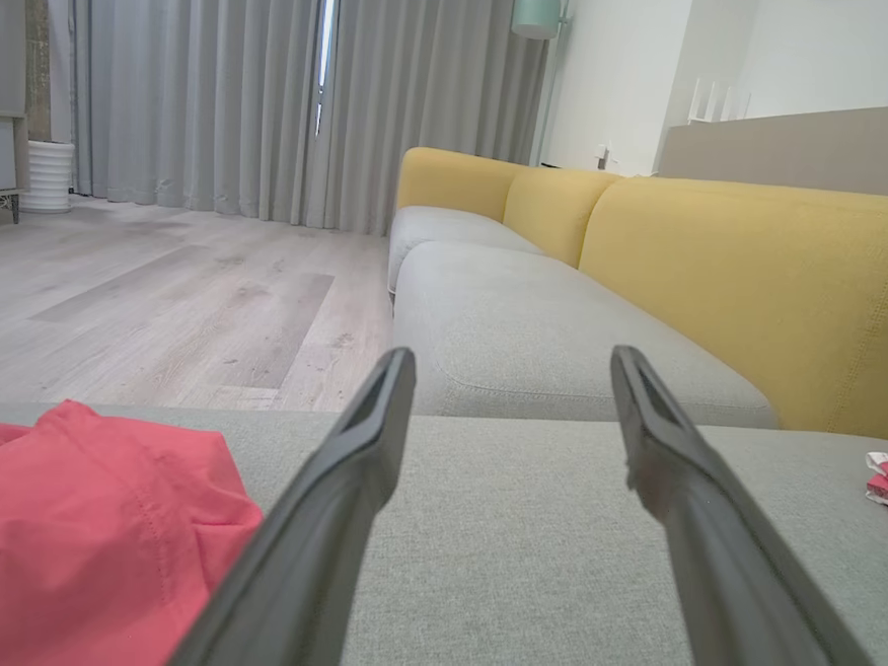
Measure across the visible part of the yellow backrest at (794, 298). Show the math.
Physical size ≈ 39.6 cm
Edges: (776, 410), (813, 191)
Size in pixels = sqrt((813 - 776)^2 + (410 - 191)^2) = 222 px
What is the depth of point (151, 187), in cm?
309.9
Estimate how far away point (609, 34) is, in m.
2.43
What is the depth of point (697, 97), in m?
1.78
